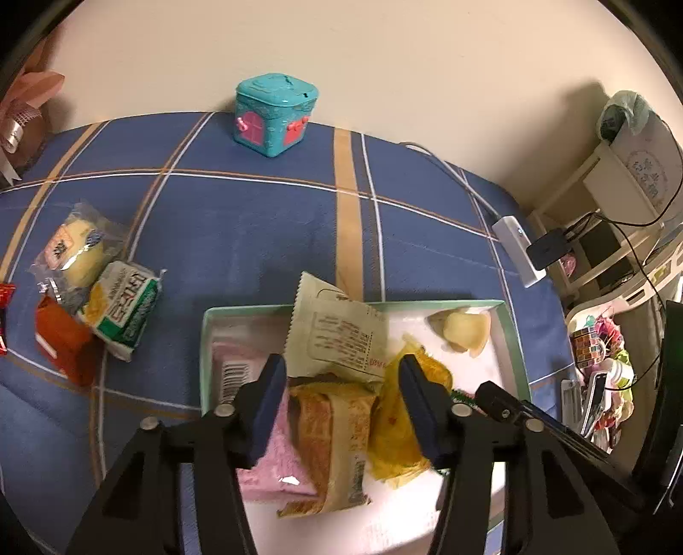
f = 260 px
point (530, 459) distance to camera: 0.048 metres
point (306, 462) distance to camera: 0.129 metres
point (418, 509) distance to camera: 0.159 metres
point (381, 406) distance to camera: 0.164 metres
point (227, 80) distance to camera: 0.254 metres
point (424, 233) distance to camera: 0.296 metres
